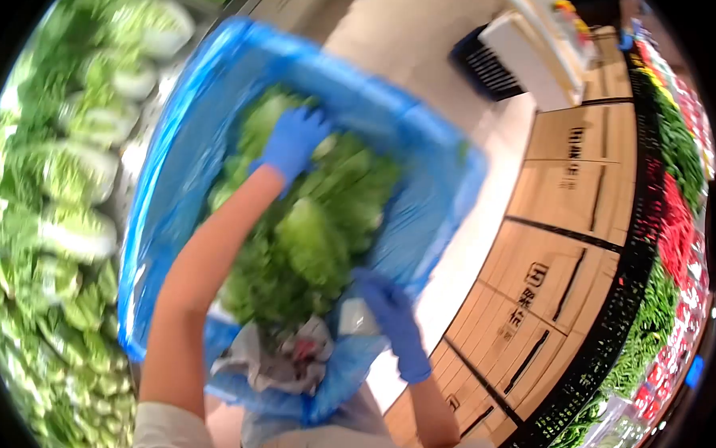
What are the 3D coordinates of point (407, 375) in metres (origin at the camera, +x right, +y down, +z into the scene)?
(0.067, 0.197, 0.273)

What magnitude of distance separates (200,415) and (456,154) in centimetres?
43.4

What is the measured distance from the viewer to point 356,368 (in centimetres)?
35.4

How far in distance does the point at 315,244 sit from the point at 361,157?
0.192 meters

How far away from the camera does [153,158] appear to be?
0.773 ft

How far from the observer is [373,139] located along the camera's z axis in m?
0.476

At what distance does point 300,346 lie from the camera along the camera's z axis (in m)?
0.451

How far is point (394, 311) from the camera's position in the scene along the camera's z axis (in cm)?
28.3

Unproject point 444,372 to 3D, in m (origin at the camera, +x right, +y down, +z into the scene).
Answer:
(0.494, 0.819, 1.128)

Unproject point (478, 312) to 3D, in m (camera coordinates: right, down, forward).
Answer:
(0.664, 0.475, 1.165)

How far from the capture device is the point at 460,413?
894 millimetres

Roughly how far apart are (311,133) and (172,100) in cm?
22.3

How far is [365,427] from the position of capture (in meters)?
0.388

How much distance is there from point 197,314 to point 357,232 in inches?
13.86

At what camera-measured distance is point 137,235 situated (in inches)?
9.81

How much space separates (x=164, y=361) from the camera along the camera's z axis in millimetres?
140

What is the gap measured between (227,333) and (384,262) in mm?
364

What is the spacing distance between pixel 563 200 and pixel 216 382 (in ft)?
4.800
